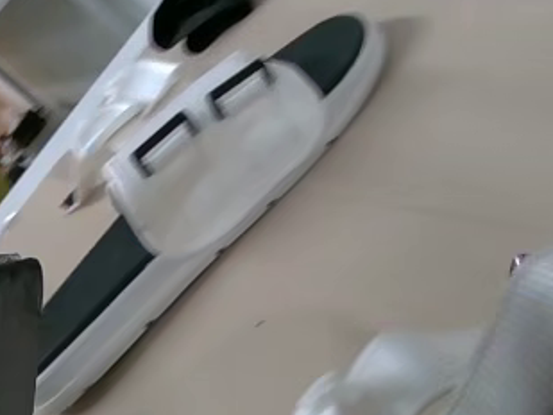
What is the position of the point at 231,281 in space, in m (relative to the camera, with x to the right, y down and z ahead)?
(-0.024, 0.038, 0.356)

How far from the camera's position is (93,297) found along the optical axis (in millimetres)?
366

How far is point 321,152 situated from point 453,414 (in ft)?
0.92

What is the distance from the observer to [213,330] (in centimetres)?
33.9

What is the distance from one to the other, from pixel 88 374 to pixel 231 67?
0.17 m

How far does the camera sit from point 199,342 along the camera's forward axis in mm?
341

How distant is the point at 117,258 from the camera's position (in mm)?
378

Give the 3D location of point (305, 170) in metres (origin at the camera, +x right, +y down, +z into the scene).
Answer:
(0.014, -0.019, 0.363)

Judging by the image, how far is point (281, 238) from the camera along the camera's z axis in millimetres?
352

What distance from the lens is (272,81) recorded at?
34.2 centimetres

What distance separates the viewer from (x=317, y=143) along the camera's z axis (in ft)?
1.16

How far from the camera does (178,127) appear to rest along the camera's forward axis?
33.1cm

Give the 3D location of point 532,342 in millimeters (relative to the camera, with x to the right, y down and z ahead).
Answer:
(29, 15, 83)

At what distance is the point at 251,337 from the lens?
0.32m

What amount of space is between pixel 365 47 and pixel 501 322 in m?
0.29
